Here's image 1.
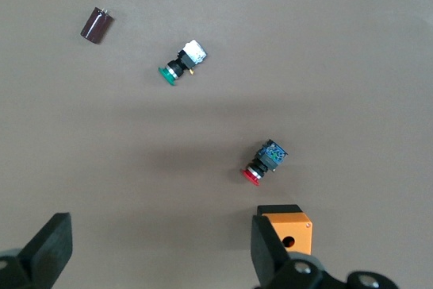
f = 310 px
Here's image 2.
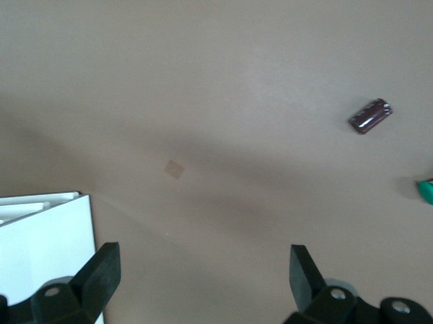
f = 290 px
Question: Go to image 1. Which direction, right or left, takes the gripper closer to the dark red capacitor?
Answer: left

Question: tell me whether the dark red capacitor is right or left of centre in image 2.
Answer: right

